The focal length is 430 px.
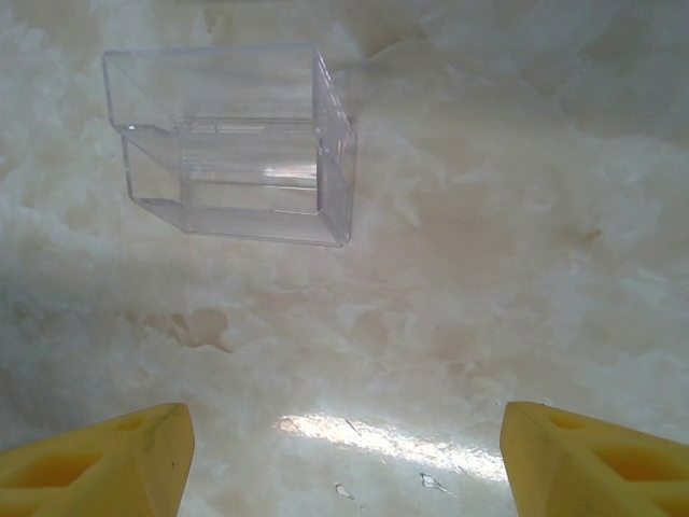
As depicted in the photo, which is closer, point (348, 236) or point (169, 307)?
point (348, 236)

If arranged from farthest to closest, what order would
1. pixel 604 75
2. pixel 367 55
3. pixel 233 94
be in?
pixel 233 94, pixel 367 55, pixel 604 75

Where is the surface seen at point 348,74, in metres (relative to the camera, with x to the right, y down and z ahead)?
(0.002, -0.099, 0.223)

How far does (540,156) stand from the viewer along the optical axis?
203 millimetres

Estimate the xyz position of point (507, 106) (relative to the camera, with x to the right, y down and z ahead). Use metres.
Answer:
(0.079, -0.076, 0.205)

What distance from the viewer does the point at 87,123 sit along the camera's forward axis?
26.9cm

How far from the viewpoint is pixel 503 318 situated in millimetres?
215

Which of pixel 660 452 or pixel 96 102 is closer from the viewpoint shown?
pixel 660 452

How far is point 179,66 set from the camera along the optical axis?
248 mm

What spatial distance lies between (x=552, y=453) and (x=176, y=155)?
0.816 ft

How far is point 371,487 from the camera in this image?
9.57 inches

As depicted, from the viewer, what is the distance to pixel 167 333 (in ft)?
0.88

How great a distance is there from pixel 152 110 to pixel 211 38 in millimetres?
56

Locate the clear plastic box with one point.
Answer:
(231,162)

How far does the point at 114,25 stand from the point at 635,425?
1.199ft

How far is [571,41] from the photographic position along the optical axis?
194 mm

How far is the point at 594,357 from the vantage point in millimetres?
206

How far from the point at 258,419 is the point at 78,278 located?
0.511ft
